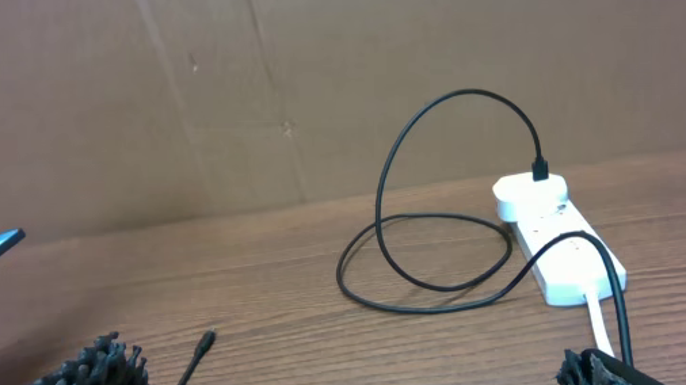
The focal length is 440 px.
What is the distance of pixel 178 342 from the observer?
16.65 inches

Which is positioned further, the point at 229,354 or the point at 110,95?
the point at 110,95

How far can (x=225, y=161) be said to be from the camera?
0.660 meters

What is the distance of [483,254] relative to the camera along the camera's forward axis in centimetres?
44.1

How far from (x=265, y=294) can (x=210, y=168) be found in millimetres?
276

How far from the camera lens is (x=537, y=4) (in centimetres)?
51.9

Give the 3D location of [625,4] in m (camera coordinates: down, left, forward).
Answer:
(-0.221, -0.332, 0.507)

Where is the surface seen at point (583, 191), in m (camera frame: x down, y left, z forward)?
(-0.001, -0.288, 0.512)

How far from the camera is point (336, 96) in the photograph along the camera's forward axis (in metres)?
0.598

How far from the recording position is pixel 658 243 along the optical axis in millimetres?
394

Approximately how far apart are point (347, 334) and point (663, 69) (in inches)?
19.82

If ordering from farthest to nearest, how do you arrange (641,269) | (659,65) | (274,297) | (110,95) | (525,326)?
(110,95) > (659,65) > (274,297) > (641,269) > (525,326)

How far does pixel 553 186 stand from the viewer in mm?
426

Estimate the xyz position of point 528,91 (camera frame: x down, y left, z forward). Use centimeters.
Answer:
(-13.0, -23.9, 56.2)

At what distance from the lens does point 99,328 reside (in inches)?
18.71

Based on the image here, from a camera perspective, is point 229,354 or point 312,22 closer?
point 229,354

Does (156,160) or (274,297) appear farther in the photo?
(156,160)

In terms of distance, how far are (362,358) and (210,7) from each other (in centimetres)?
46.9

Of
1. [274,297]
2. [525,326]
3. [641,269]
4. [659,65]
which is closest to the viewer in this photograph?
[525,326]

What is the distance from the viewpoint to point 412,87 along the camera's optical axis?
580 mm

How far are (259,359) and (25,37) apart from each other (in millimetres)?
568

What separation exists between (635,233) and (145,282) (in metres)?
0.550

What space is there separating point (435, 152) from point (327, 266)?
0.236m
